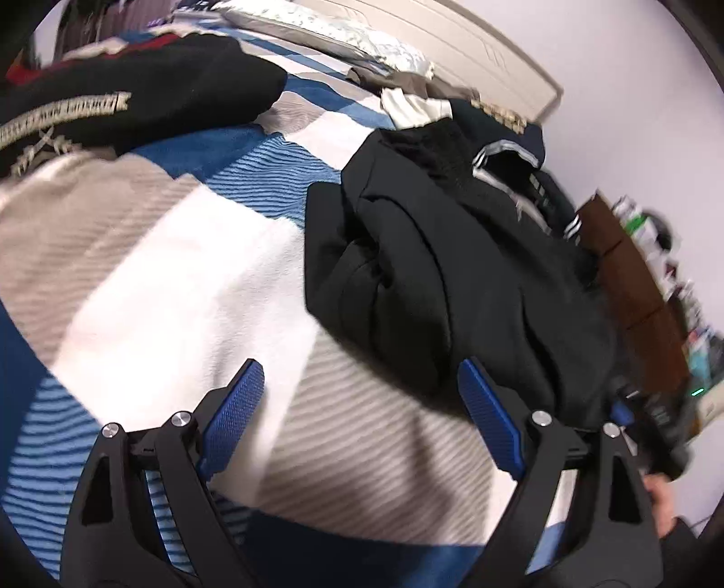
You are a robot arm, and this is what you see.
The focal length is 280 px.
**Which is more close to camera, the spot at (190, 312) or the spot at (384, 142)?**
spot at (190, 312)

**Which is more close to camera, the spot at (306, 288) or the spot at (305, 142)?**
spot at (306, 288)

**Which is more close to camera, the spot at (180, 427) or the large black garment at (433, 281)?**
spot at (180, 427)

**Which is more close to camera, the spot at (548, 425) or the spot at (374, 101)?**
spot at (548, 425)

